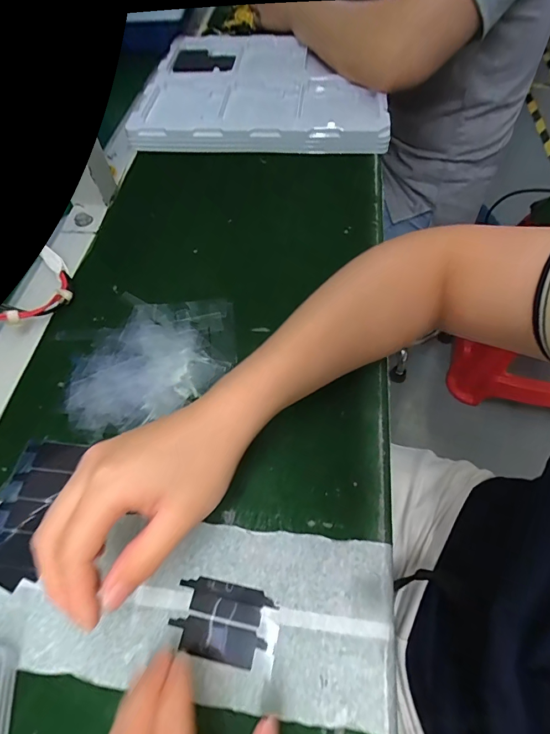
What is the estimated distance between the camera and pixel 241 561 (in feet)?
0.82

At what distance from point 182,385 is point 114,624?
0.531ft

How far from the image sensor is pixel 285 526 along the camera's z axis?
0.851 ft

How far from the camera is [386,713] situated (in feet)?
0.68

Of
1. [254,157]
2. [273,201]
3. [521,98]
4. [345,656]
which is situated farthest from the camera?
[521,98]

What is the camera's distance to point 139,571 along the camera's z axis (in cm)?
19.0

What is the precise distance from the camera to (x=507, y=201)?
2.483ft

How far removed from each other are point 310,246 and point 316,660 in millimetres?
332

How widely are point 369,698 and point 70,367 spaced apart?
1.007ft

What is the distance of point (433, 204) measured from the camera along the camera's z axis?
2.313 feet

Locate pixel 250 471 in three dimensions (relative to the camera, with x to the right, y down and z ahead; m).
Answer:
(-0.017, 0.074, 0.280)

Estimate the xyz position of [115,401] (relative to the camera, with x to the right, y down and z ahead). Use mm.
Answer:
(-125, 27, 311)

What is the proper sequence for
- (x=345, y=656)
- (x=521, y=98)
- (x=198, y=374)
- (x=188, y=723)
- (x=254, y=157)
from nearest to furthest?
(x=188, y=723) < (x=345, y=656) < (x=198, y=374) < (x=254, y=157) < (x=521, y=98)

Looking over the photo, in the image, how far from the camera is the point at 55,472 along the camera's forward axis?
0.28 m

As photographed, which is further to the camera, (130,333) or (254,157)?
(254,157)

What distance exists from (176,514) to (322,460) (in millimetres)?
122

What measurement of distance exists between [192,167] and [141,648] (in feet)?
1.60

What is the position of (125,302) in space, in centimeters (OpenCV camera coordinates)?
(-13.6, -5.9, 36.3)

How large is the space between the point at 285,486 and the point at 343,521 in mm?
45

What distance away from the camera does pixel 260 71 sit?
537mm

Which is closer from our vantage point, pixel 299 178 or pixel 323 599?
pixel 323 599

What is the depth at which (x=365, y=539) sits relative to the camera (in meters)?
0.25
